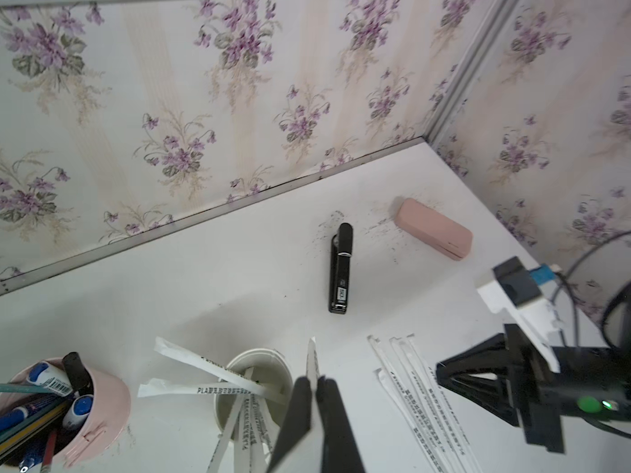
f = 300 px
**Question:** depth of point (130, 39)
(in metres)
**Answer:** 0.352 metres.

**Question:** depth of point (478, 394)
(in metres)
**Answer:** 0.315 metres.

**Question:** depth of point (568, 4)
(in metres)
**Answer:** 0.527 metres.

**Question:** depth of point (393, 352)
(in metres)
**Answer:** 0.526 metres.

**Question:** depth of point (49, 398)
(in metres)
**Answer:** 0.362 metres.

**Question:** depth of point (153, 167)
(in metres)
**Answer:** 0.495 metres.

